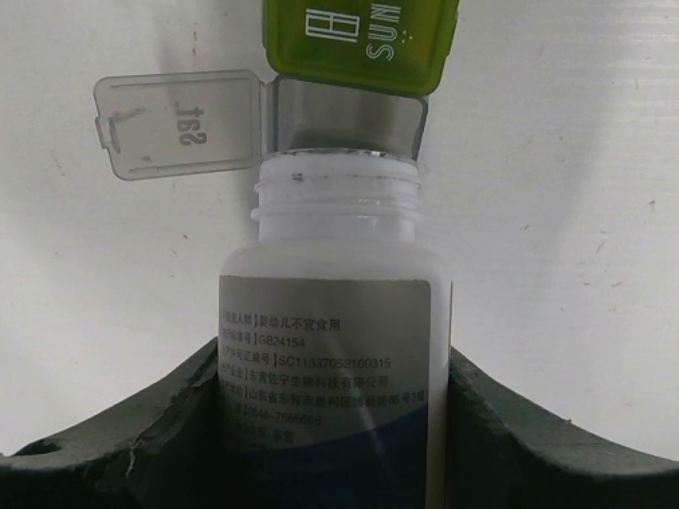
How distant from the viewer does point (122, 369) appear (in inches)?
11.32

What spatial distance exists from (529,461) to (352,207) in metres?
0.055

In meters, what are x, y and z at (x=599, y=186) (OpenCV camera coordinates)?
(0.077, -0.020, 0.158)

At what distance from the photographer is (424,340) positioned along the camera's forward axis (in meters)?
0.099

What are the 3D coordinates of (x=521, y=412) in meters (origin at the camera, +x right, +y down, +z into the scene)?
(0.030, 0.026, 0.087)

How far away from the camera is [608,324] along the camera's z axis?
19.8 cm

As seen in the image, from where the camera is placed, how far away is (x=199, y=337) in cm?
25.2

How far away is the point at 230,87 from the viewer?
0.129 meters

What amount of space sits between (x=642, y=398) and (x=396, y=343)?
183 millimetres

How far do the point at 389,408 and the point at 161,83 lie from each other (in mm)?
88

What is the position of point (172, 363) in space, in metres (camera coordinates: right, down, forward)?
(-0.088, 0.057, 0.273)

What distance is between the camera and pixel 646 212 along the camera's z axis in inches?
6.35

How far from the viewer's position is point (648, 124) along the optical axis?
143mm

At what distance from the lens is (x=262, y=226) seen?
109mm

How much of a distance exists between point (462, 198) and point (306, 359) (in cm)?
9.5

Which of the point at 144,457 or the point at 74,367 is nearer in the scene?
the point at 144,457

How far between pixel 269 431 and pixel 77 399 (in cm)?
28.4

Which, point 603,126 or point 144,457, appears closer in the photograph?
point 144,457

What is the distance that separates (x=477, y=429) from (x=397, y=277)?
2.9 centimetres

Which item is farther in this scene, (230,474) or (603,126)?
(603,126)

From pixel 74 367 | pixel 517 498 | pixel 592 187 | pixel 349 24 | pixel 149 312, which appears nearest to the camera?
pixel 517 498

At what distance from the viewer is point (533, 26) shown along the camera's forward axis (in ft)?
0.428

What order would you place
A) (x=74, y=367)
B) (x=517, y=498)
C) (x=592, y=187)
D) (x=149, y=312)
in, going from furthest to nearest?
(x=74, y=367)
(x=149, y=312)
(x=592, y=187)
(x=517, y=498)
